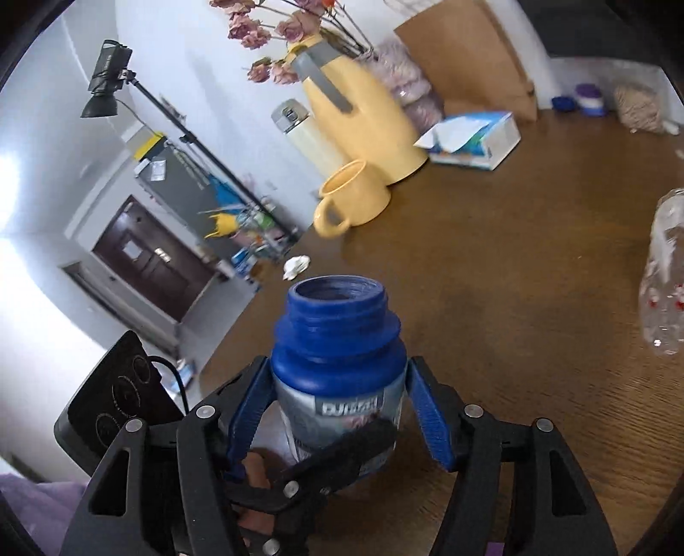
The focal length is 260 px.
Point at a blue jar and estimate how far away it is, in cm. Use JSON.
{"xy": [338, 358], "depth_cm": 9.2}
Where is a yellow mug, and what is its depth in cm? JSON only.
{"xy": [357, 193], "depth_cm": 36.9}
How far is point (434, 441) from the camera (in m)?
0.074
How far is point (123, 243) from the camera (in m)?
3.017
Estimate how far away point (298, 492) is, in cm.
7.8
